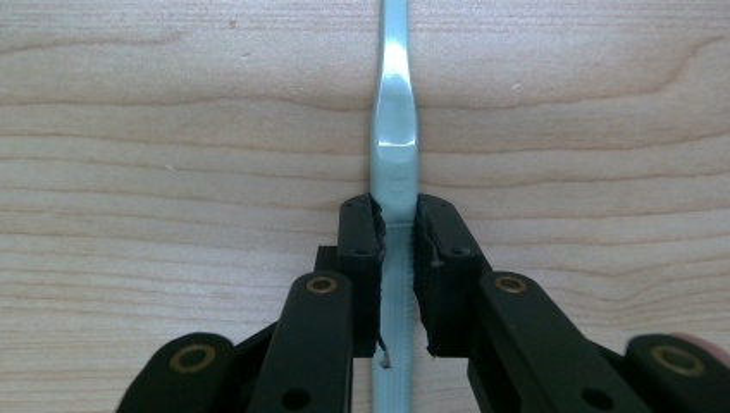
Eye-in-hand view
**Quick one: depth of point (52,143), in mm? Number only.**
101

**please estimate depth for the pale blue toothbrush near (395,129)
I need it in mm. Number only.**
95

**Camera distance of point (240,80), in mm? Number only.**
97

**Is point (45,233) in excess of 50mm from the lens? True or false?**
True.

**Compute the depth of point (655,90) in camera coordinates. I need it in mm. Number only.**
98

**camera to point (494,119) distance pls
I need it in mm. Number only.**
100

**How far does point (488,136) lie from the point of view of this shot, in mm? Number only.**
101

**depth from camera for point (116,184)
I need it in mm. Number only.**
104

